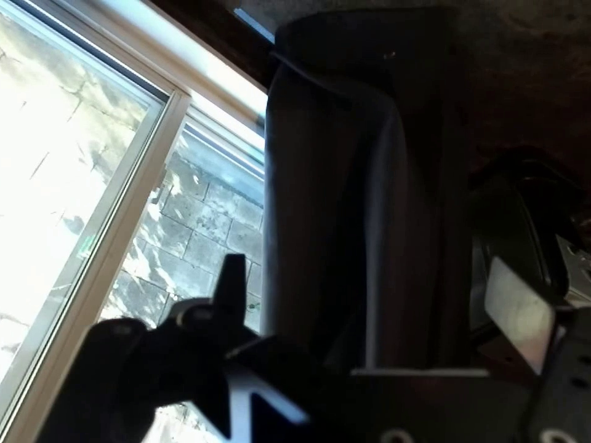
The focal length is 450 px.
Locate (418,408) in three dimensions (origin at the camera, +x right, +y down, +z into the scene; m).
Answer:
(0.023, 0.036, 0.087)

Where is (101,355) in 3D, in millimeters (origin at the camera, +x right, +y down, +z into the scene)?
(-43, 29, 97)

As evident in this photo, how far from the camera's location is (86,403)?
0.08 m

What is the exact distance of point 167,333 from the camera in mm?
114

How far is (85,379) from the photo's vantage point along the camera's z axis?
0.295ft

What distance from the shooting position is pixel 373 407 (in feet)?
0.25

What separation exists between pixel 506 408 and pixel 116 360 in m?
0.08

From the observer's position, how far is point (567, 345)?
0.10 metres

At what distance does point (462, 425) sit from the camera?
0.08 meters

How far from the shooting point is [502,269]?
159 millimetres

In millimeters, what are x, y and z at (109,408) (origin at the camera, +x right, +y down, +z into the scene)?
(-35, 35, 83)

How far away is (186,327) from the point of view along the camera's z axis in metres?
0.11

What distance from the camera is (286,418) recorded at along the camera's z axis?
0.08 metres
